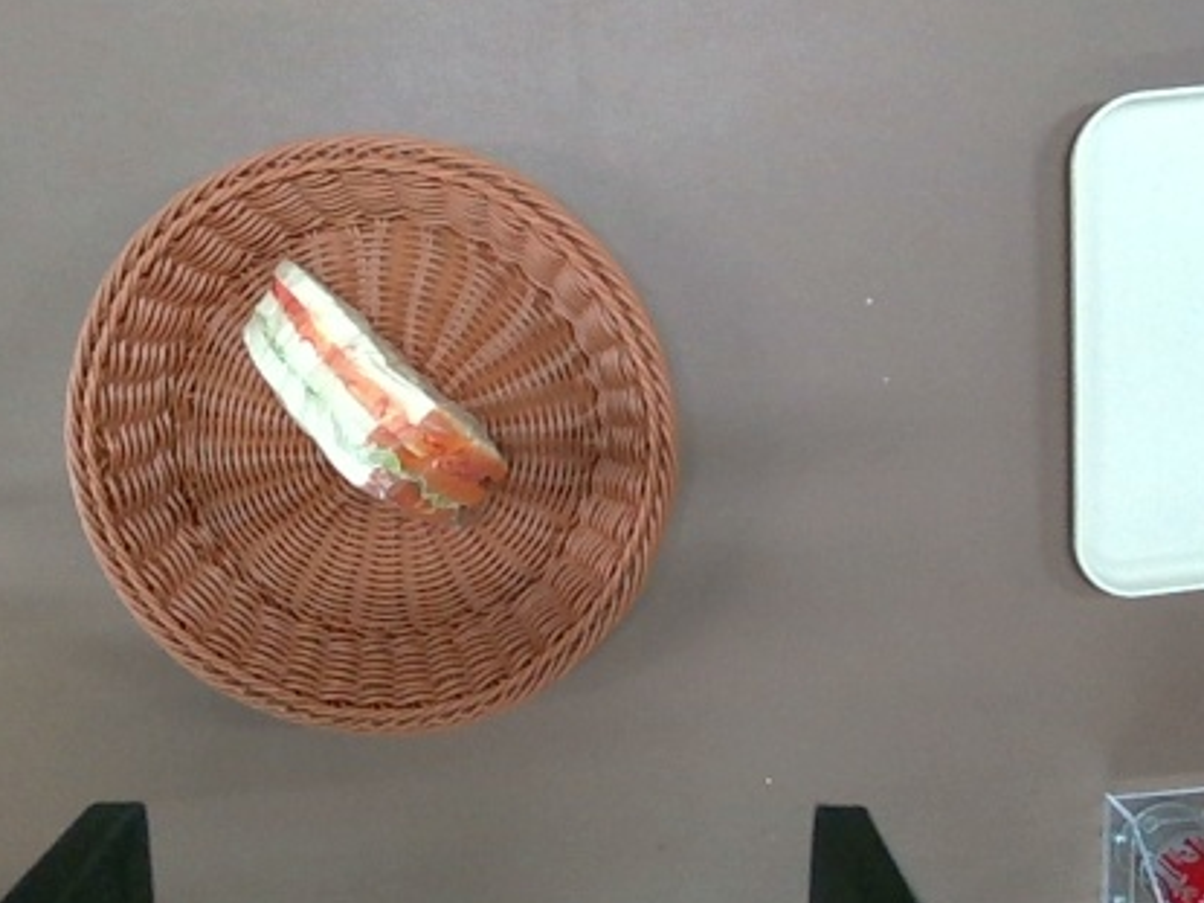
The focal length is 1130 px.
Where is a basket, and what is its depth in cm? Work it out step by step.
Location: (192, 567)
Endpoints: (65, 434), (674, 434)
Span in the image = 674 - 65 = 609 px
True span ≈ 29.2 cm
Distance = focal length * true span / span in the image = 1130 * 29.2 / 609 = 54.2 cm
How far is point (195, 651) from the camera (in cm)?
56.1
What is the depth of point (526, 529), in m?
0.593
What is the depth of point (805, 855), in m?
0.651
